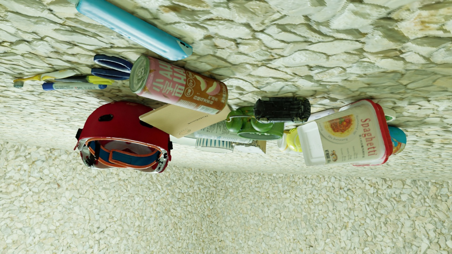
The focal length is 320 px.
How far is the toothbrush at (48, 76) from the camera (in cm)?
58.8
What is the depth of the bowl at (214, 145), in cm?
97.6
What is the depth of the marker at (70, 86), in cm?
61.7
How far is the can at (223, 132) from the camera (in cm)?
80.9
